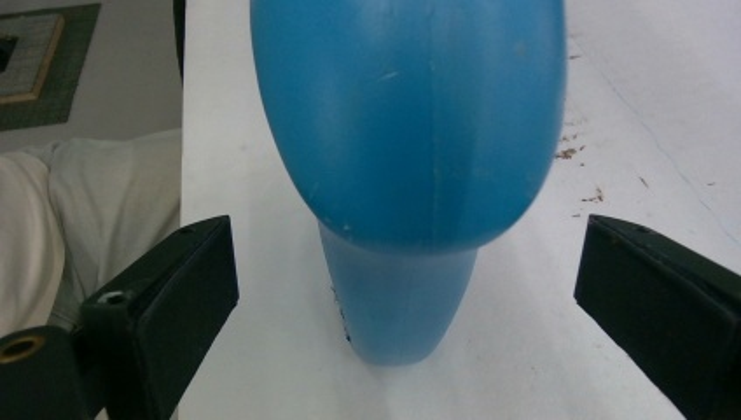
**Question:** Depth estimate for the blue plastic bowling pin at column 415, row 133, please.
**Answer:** Relative to the camera, the blue plastic bowling pin at column 415, row 133 sits at a depth of 4.9 centimeters.

